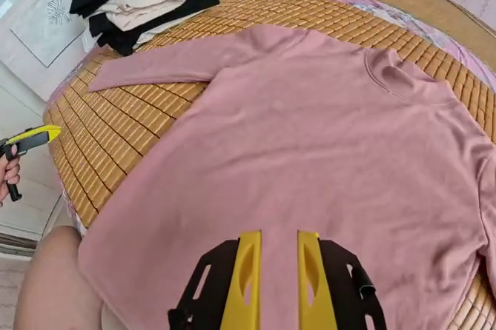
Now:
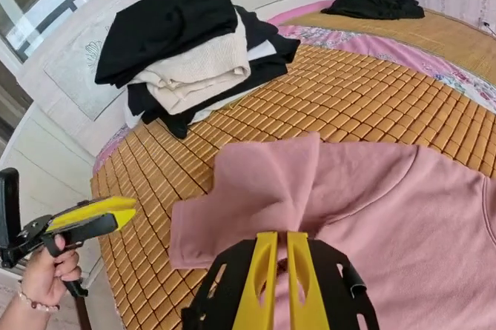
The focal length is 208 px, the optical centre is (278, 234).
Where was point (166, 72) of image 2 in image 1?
[123, 1]
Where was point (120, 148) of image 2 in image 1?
[71, 83]
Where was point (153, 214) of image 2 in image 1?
[101, 109]
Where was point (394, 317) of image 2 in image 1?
[282, 116]
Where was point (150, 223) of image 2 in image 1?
[99, 116]
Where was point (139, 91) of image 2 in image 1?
[99, 19]
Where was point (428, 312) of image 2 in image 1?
[314, 116]
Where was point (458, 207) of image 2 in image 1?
[340, 62]
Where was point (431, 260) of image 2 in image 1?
[315, 88]
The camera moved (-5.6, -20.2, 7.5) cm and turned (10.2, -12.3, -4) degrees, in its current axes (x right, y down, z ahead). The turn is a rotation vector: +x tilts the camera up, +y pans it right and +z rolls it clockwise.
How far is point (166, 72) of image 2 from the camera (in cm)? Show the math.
Match in image 1: (123, 1)
Lens distortion: too large to triangulate
Depth by eye ≈ 25.5 cm
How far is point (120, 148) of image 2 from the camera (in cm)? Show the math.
Match in image 1: (71, 83)
Lens distortion: too large to triangulate
Depth by eye ≈ 53.7 cm
